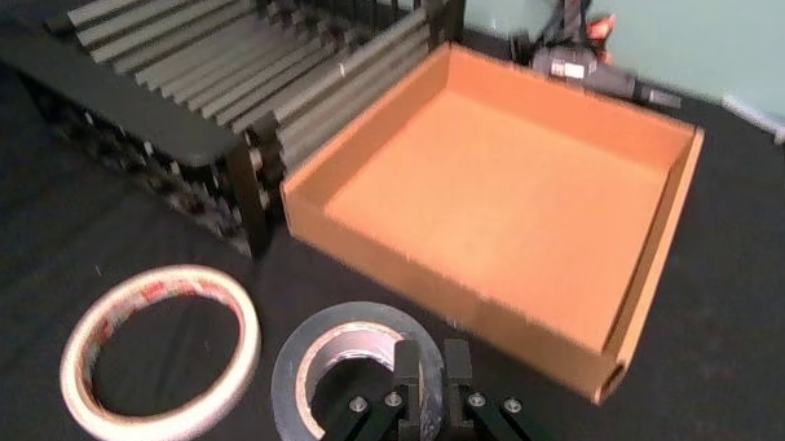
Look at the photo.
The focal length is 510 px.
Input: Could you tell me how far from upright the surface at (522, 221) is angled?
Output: 90°
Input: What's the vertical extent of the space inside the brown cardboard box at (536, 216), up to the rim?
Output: 0.037 metres
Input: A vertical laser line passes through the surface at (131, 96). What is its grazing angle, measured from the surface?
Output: 87°
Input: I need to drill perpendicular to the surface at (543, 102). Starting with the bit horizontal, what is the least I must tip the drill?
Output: 3°
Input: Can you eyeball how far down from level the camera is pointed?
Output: 47°
